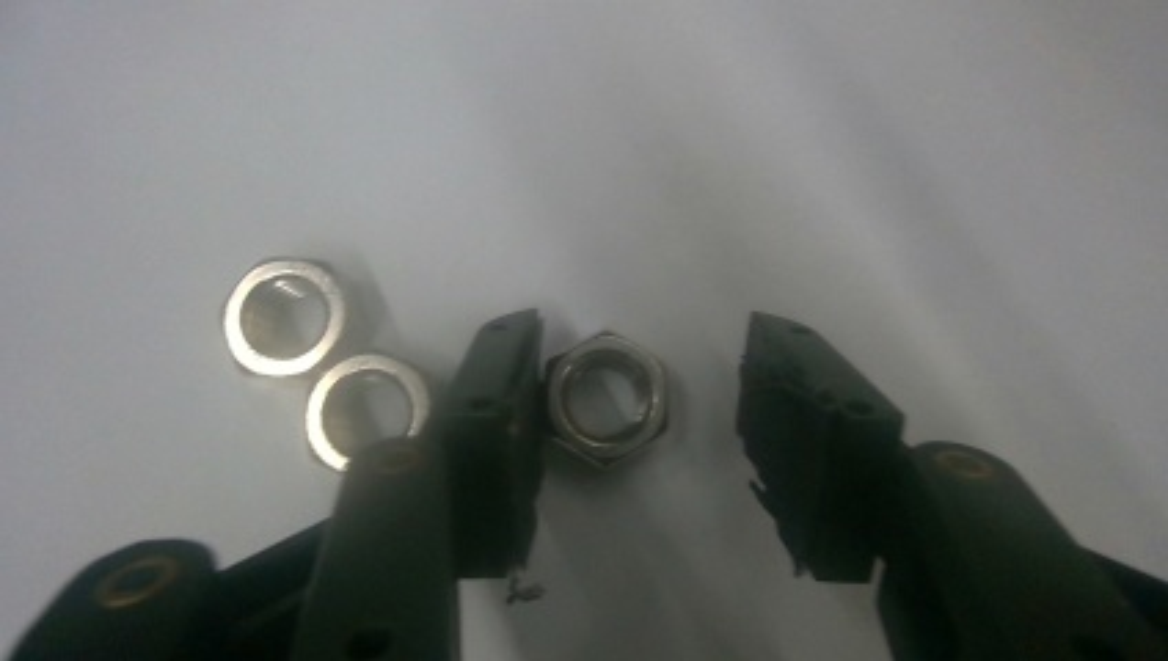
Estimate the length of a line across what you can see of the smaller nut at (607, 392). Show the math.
True size ≈ 2.4 cm
Edges: (607, 334), (607, 466)
Apparent size = 466 − 334 = 132 px
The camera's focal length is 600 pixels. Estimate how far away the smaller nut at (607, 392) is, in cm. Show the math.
Depth = focal length × true size ÷ apparent size = 600 × 2.4 ÷ 132 = 10.9 cm
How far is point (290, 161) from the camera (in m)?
0.122
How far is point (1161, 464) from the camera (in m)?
0.115
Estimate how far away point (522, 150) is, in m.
0.124
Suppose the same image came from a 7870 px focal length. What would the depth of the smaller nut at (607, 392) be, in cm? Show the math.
Depth = focal length × true size ÷ apparent size = 7870 × 2.4 ÷ 132 = 143.1 cm
